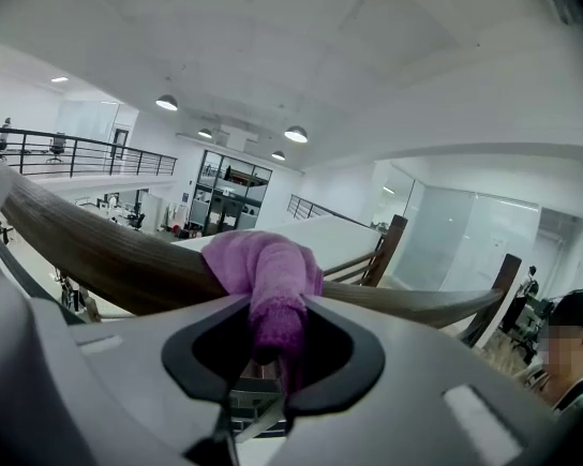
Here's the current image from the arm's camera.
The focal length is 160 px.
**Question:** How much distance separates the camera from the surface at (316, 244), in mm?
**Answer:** 1807 millimeters

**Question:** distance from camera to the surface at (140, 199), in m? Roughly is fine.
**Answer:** 6.32 meters

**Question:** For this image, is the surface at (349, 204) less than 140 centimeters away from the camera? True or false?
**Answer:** false

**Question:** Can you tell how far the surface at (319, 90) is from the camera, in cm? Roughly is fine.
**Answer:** 273 centimeters

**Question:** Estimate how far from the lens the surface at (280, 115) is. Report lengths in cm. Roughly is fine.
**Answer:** 418 centimeters

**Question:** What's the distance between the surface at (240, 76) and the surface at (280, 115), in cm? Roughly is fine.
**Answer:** 172 centimeters

